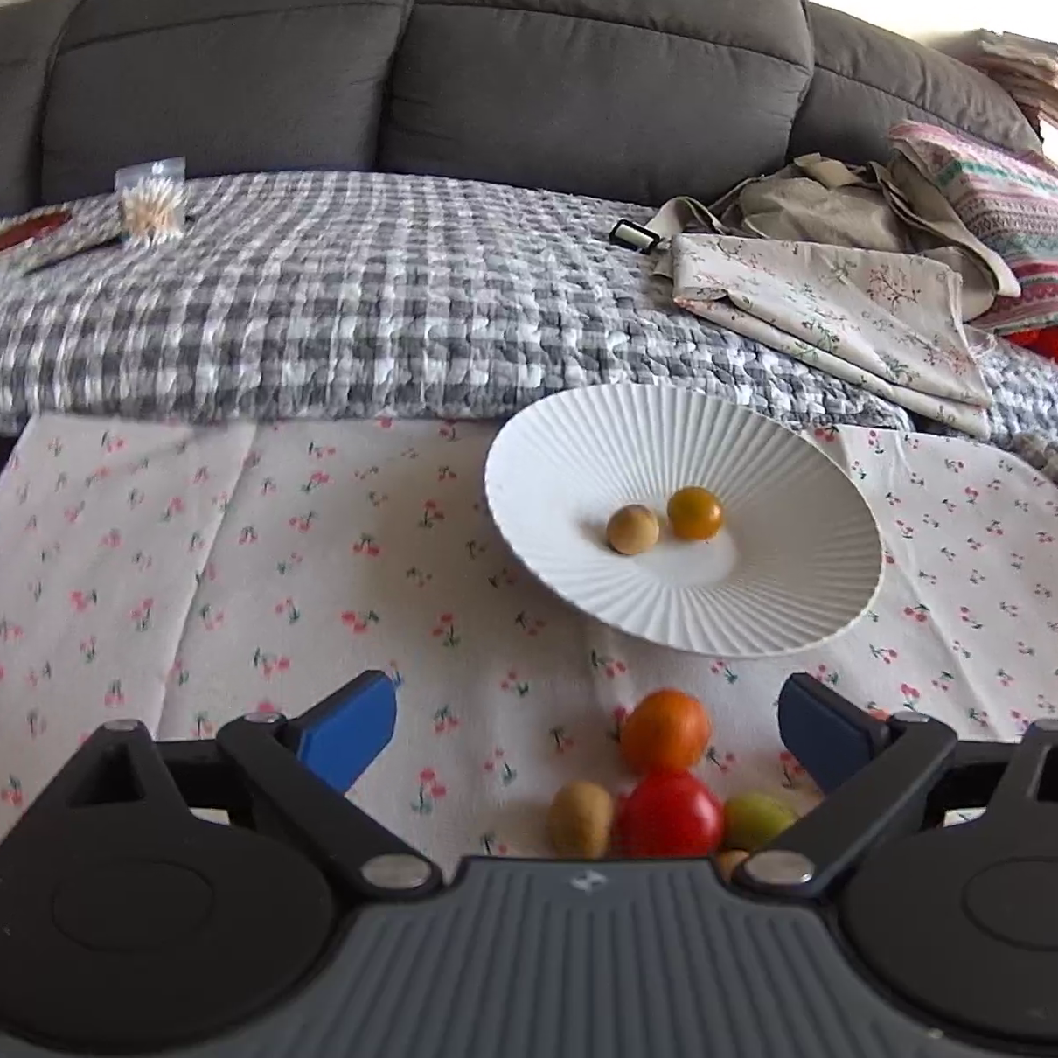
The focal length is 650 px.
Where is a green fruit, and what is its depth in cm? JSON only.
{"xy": [758, 820], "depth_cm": 22.2}
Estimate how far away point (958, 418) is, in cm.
48.6
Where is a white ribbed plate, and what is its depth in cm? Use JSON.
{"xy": [596, 464], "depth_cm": 37.9}
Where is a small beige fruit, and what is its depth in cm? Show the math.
Position in the image: (633, 530)
Edge pixels: (605, 530), (660, 530)
Span in pixels = 660 - 605 = 55 px
Actual span ~ 2.9 cm
Distance from the camera = focal length * actual span / span in pixels = 650 * 2.9 / 55 = 34.3 cm
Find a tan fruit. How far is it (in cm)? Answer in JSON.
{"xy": [581, 816], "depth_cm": 21.4}
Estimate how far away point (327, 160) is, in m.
0.734
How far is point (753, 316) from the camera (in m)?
0.485
